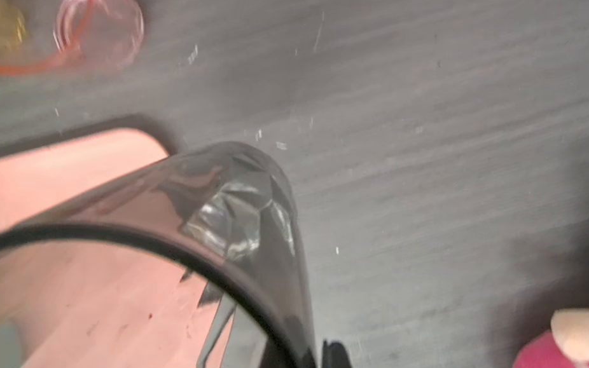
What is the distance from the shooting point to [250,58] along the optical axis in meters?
0.30

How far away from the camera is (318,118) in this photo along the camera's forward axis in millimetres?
306

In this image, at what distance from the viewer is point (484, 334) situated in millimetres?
313

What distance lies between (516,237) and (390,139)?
112 millimetres

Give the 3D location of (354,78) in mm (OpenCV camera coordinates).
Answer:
(44, -73, 300)

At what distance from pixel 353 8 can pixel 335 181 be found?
119 mm

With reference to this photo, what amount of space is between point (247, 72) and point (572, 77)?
23.6 cm

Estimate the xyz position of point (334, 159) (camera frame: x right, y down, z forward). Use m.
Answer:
(0.030, -0.018, 0.308)

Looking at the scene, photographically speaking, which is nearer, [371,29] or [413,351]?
[371,29]

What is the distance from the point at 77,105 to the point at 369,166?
21.7cm

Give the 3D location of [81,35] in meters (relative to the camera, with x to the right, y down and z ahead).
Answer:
(-0.114, -0.076, 0.230)

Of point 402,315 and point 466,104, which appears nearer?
point 466,104

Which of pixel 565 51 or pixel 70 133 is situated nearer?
pixel 565 51

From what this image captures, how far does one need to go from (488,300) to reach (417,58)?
0.560 ft

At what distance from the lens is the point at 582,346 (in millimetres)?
252

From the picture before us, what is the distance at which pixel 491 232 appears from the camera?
0.30 meters

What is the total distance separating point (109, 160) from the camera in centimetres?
31.9

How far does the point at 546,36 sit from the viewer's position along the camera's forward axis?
28.5 cm

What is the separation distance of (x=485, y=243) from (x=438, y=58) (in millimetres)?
129

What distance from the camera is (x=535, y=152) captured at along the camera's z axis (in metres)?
0.29

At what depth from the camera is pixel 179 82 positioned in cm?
31.2
